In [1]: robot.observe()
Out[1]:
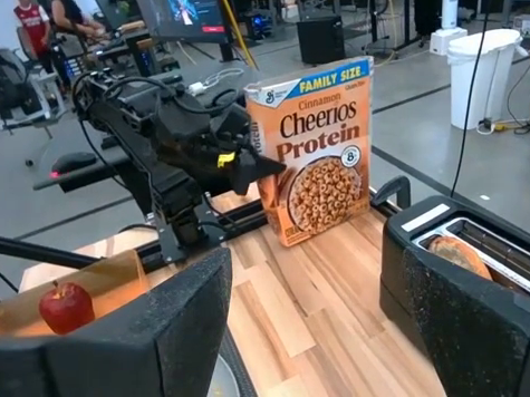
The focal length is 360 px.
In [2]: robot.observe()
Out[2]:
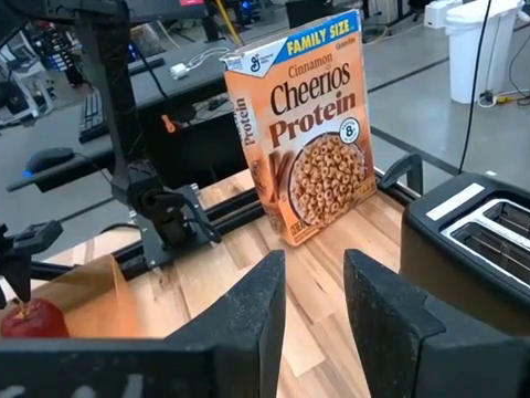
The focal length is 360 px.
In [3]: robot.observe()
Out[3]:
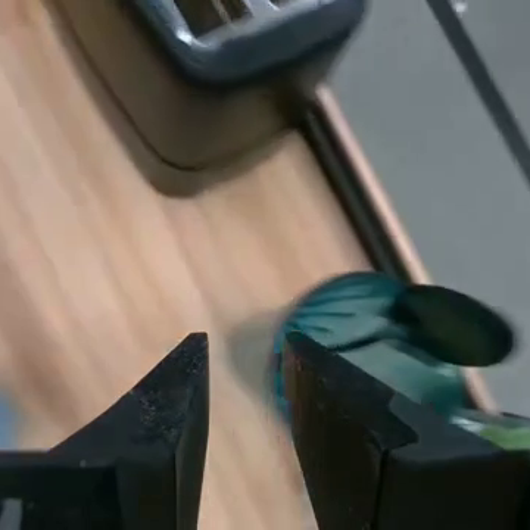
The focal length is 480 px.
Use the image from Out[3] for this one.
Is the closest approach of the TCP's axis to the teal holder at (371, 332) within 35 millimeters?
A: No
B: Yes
A: No
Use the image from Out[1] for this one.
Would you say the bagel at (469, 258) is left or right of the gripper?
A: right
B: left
A: right
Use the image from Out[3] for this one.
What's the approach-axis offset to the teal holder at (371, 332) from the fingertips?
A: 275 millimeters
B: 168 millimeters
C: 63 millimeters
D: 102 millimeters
D: 102 millimeters
